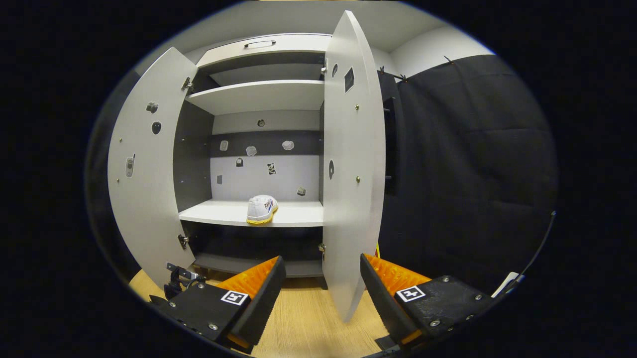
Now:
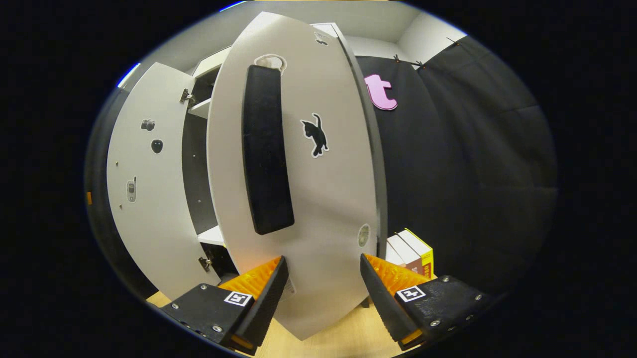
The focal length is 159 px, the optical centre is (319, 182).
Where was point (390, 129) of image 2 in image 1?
hidden
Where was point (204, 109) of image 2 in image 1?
[201, 98]
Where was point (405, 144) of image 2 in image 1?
hidden
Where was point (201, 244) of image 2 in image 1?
[181, 222]
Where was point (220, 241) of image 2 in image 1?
[200, 218]
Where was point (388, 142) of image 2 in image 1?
hidden
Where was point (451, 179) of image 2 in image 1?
[407, 184]
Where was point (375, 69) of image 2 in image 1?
hidden
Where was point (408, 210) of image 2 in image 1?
hidden
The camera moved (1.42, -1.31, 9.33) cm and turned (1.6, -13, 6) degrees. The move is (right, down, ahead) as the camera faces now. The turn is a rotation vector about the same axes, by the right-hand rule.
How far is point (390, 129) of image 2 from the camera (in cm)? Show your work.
Match in image 1: hidden, so can't triangulate
Estimated depth ≈ 71.9 cm
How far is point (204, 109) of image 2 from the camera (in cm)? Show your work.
Match in image 1: (201, 98)
Lens distortion: too large to triangulate
Estimated depth ≈ 35.7 cm
